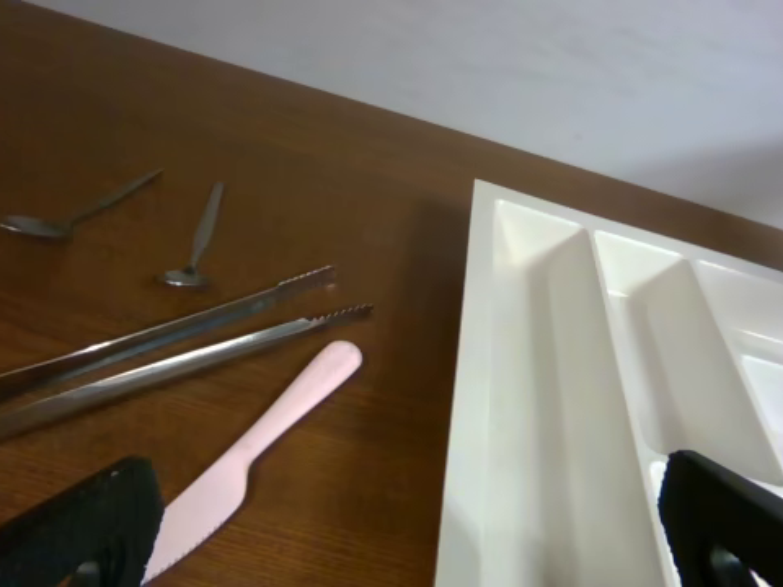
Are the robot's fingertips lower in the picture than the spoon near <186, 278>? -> yes
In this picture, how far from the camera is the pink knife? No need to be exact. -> approximately 223mm
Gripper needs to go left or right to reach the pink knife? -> left
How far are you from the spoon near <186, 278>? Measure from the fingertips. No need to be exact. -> approximately 269mm
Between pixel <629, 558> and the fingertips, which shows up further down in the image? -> pixel <629, 558>
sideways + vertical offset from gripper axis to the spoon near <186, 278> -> 139mm left, 60mm down
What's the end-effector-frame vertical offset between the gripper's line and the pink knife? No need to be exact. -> 107mm down
